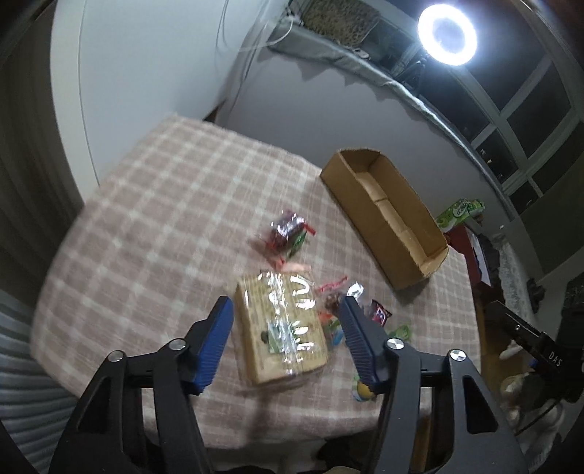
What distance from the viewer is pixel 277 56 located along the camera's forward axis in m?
0.54

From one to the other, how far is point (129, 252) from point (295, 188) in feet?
0.86

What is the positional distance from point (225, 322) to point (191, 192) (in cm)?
22.8

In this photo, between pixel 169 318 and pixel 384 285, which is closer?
pixel 169 318

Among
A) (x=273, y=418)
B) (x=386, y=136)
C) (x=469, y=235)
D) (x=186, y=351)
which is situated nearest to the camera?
(x=186, y=351)

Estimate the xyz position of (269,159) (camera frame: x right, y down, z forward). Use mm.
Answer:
(-32, -141, 367)

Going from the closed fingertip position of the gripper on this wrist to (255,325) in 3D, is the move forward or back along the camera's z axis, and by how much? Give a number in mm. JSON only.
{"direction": "forward", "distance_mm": 65}

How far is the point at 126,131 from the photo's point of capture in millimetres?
234

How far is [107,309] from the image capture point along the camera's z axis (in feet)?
0.54

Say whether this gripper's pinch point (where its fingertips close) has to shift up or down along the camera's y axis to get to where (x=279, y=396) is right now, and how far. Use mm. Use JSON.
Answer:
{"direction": "down", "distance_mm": 125}

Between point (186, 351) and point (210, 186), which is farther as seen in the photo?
point (210, 186)

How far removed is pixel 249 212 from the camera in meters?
0.30

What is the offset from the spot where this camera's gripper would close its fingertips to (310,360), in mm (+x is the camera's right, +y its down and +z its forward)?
(22, 79, 64)

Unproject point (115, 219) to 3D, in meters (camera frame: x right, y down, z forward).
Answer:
(-0.207, -0.027, 0.211)

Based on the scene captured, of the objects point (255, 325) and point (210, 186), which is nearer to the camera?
point (255, 325)

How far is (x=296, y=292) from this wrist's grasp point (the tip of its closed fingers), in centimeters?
9.5

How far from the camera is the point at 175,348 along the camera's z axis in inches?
2.70

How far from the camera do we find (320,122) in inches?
28.45

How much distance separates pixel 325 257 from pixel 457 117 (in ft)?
5.64

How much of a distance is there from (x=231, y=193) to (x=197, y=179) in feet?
0.18

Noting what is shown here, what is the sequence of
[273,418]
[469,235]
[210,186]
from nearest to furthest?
[273,418], [210,186], [469,235]

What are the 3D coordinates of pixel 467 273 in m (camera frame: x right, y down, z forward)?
(0.518, 0.090, 0.491)

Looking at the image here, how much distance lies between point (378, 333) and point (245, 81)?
82.2cm

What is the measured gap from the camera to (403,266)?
0.31 meters

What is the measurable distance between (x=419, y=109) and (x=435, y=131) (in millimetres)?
118

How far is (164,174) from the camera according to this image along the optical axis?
27.0 cm

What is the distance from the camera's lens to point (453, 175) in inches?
29.95
